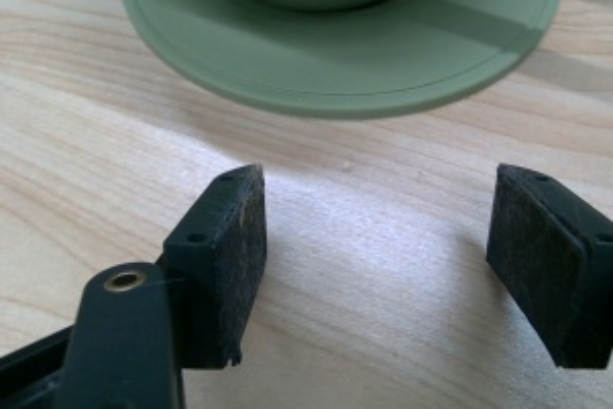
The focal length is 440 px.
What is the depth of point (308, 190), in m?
0.117
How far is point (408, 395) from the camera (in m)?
0.094
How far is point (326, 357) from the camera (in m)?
0.097
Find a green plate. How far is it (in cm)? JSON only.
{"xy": [389, 57], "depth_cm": 13.5}
